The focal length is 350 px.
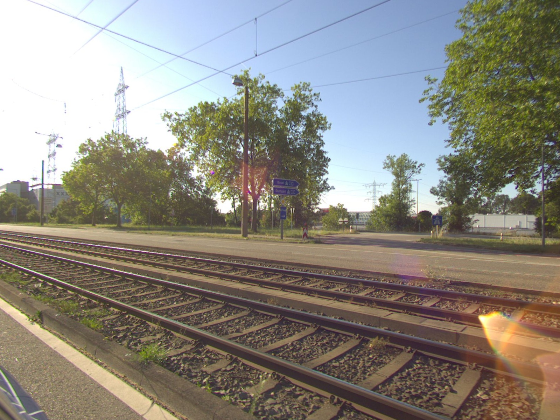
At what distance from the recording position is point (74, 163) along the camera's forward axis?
57768mm

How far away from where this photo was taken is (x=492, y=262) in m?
12.8

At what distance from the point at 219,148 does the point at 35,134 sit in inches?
526

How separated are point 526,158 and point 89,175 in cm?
5149

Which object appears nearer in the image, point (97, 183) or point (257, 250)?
point (257, 250)

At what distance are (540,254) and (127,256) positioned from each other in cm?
1947

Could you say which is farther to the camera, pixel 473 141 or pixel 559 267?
pixel 473 141

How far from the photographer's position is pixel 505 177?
2505 cm

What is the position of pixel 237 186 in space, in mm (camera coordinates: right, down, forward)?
(-3685, -2028, 30505)

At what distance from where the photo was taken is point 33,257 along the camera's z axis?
46.2 ft

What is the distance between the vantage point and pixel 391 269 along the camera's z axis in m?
10.2

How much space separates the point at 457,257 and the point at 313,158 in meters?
19.6

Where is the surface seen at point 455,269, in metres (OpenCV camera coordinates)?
(5.29, 1.73, 10.45)

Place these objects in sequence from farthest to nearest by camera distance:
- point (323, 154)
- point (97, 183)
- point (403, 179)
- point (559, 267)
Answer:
1. point (403, 179)
2. point (97, 183)
3. point (323, 154)
4. point (559, 267)

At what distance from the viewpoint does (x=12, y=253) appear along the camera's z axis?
15.8 m

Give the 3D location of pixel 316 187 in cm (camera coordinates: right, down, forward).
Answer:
(397, -241, 3794)

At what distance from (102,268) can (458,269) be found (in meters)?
11.0

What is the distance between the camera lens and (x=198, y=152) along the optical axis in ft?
106

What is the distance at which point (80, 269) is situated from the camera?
10.7 meters

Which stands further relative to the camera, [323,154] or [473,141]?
[323,154]

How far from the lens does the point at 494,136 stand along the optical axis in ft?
71.1

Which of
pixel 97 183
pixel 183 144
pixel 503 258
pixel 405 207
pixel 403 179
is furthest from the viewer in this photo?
pixel 403 179

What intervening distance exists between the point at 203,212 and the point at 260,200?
39.2 meters
